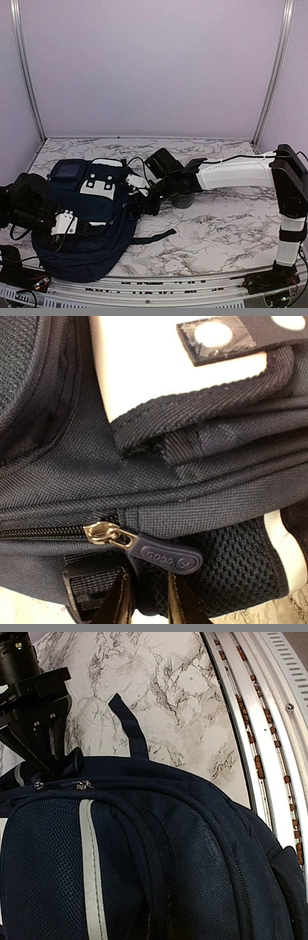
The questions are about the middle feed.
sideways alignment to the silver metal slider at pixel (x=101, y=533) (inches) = 0.7 to the left
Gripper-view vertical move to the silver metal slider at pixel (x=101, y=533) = up
